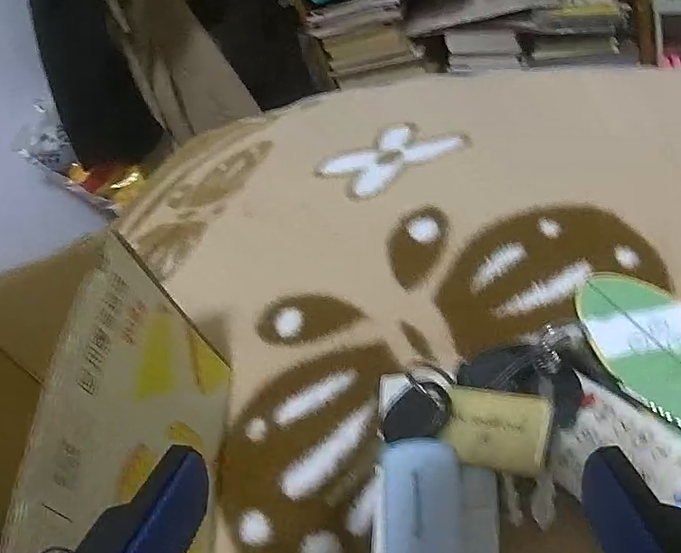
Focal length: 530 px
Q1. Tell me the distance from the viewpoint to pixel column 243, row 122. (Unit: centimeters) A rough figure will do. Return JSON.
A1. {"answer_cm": 58}

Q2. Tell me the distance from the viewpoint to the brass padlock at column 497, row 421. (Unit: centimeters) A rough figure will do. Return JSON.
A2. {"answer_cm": 19}

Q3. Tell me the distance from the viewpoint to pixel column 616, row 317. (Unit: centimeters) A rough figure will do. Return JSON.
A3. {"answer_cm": 22}

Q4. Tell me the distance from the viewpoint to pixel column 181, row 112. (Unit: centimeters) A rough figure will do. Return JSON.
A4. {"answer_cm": 109}

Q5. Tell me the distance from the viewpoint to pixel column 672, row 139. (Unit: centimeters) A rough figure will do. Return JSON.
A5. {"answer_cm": 29}

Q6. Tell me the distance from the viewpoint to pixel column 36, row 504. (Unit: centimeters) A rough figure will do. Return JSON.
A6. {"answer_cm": 13}

